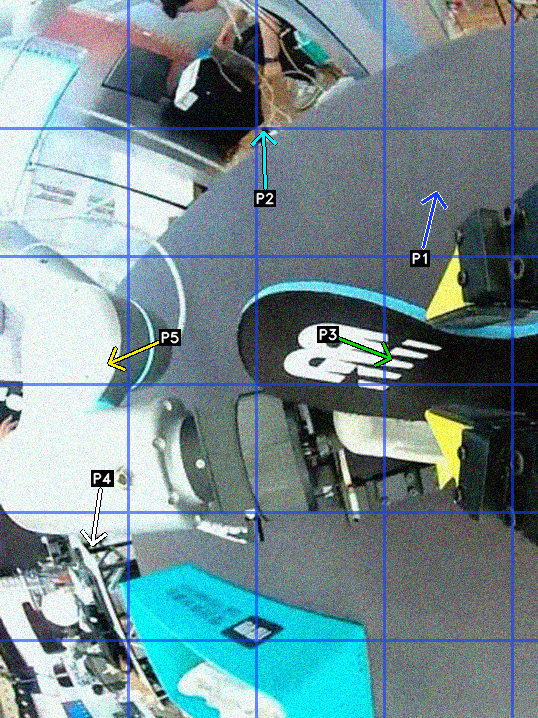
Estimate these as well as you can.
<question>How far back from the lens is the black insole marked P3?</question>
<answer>Roughly 11.6 centimetres.</answer>
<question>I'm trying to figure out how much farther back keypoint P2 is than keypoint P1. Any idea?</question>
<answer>Roughly 131.7 centimetres.</answer>
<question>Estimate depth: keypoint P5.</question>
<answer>Roughly 23.0 centimetres.</answer>
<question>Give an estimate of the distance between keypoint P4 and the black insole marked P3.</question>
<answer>Roughly 227.1 centimetres.</answer>
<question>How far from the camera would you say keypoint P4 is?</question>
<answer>Roughly 162.0 centimetres.</answer>
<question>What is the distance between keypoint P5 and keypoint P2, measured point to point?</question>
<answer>Roughly 187.0 centimetres.</answer>
